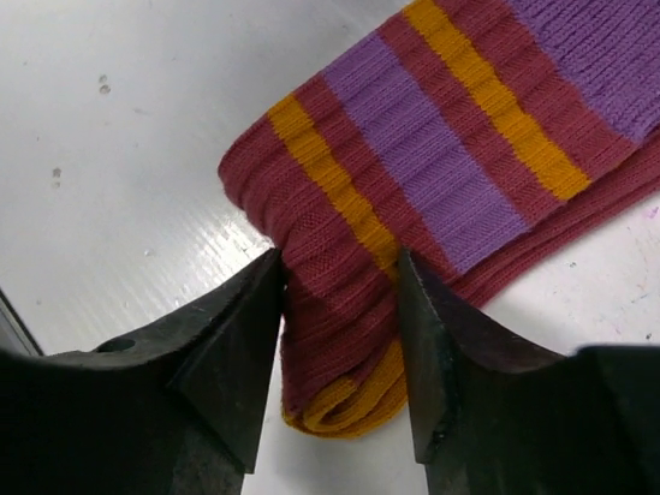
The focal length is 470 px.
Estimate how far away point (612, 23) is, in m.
0.135
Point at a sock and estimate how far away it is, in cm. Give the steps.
Pixel: (523, 77)
Edge pixels: (359, 43), (539, 222)
Apparent size = √((539 − 359)² + (222 − 43)²) = 254 px
Actual size ≈ 7.6 cm
Distance = focal length × actual size / apparent size = 470 × 7.6 / 254 = 14.1 cm
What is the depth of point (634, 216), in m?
0.148
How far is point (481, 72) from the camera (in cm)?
13.6
